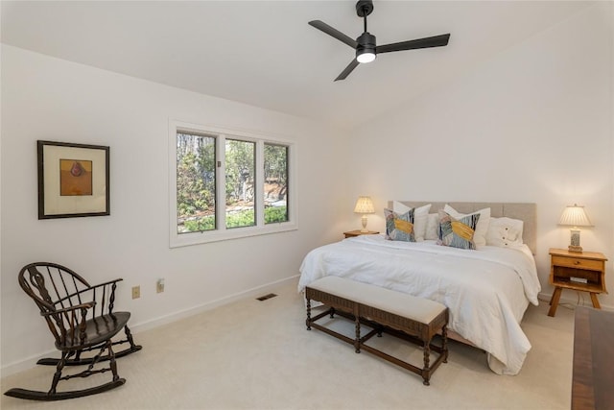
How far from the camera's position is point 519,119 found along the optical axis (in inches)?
151

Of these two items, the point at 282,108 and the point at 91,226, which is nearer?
the point at 91,226

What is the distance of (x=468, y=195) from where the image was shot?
4.23 meters

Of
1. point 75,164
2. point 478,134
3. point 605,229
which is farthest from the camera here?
point 478,134

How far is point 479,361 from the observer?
240 cm

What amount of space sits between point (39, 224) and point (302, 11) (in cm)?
272

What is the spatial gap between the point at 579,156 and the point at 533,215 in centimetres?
80

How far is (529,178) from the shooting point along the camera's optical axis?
149 inches

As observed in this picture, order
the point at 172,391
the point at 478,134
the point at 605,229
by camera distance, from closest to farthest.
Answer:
the point at 172,391 < the point at 605,229 < the point at 478,134

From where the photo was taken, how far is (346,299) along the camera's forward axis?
2.58 metres

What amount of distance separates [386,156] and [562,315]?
120 inches

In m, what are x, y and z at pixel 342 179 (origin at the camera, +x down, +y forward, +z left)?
(-0.46, 5.35, -0.62)

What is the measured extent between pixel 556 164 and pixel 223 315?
4241 mm

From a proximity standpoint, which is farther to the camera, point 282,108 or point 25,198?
point 282,108

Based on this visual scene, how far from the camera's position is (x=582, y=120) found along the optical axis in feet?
11.3

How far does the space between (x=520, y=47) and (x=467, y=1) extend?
4.92 feet

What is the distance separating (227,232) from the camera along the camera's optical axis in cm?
365

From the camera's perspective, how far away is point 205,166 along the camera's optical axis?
354cm

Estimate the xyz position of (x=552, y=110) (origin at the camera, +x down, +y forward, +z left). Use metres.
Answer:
(-1.12, 3.62, -2.92)

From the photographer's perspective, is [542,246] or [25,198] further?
[542,246]

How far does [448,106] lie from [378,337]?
3373 mm

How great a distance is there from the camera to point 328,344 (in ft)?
8.79

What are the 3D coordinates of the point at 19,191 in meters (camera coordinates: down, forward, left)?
(-0.10, 2.27, 2.14)
